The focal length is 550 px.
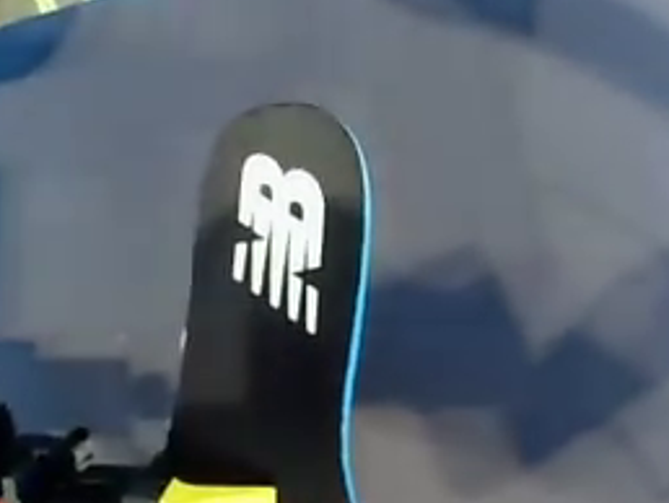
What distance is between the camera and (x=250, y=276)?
0.596ft

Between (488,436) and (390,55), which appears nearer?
(488,436)

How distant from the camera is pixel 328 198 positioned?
185 mm

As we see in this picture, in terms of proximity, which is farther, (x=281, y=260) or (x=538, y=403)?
(x=538, y=403)

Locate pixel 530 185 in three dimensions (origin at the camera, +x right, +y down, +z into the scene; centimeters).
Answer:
(15.6, -5.6, 41.9)

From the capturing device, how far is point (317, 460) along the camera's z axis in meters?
0.172

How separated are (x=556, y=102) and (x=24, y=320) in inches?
19.09

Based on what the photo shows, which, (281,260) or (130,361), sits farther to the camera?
(130,361)

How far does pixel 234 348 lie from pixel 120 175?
29.9 cm

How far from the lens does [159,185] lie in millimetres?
422

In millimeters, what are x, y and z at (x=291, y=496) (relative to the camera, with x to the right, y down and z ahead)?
(-13, 82, 171)

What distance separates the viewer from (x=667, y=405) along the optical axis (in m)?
0.398

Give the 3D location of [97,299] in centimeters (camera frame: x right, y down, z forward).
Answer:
(-19.0, 3.5, 41.2)

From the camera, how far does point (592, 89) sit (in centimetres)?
42.9

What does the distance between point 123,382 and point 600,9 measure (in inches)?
21.19

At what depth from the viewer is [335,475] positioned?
0.171m

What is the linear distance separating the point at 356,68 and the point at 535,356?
26.7 cm

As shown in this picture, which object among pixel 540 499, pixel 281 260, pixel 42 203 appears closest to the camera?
pixel 281 260

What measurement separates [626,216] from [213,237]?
369mm

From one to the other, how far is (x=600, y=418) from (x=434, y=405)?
0.474 feet

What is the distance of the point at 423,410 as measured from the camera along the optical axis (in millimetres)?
400

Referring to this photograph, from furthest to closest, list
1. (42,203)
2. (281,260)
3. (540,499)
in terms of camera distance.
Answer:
(42,203) → (540,499) → (281,260)

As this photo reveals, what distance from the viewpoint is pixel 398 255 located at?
16.29 inches
